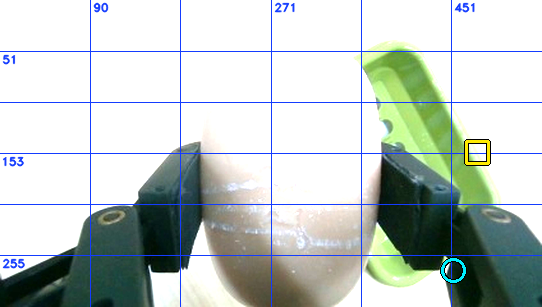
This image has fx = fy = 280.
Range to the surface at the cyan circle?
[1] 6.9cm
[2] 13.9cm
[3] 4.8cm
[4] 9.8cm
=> [1]
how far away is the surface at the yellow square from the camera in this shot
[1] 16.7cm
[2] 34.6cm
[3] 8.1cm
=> [1]
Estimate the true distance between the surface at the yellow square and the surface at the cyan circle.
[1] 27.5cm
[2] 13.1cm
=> [2]
